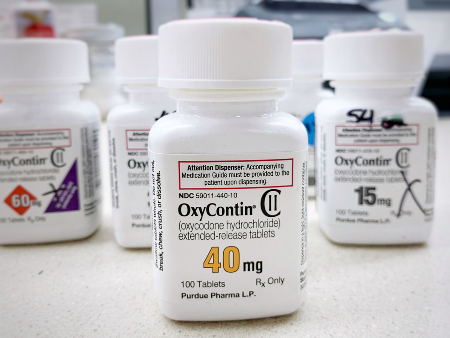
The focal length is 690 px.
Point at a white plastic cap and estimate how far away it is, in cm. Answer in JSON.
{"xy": [225, 54], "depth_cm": 17.3}
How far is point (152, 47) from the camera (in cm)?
22.1
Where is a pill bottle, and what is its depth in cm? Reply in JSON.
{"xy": [227, 174], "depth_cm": 17.6}
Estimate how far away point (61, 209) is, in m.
0.239
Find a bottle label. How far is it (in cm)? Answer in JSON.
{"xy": [229, 226], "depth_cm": 17.9}
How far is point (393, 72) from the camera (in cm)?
22.1
